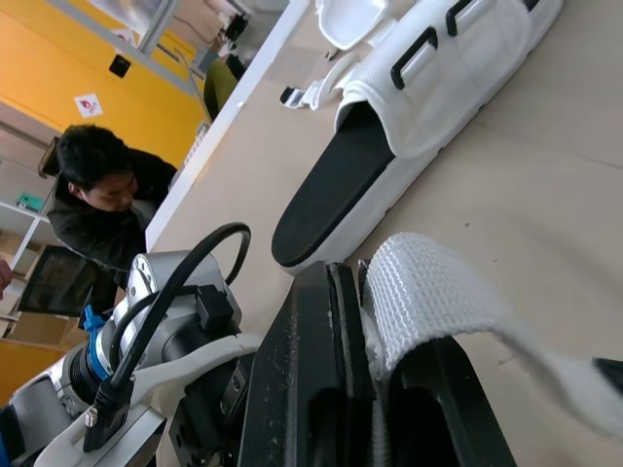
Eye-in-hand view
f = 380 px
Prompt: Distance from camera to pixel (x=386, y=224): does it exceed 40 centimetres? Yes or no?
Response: no

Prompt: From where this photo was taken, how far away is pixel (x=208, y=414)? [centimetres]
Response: The z-distance from the camera to pixel (x=208, y=414) is 17.7 centimetres.

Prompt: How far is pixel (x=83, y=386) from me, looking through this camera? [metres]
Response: From the viewpoint of this photo, pixel (x=83, y=386) is 0.291 metres away.

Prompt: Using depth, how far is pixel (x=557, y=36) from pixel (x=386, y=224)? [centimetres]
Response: The real-world distance between pixel (x=557, y=36) and pixel (x=386, y=224) is approximately 15.5 centimetres.

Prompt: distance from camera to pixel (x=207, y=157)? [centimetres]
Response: The depth of pixel (x=207, y=157) is 67.7 centimetres.

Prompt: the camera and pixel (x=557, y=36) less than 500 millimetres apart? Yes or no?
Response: yes

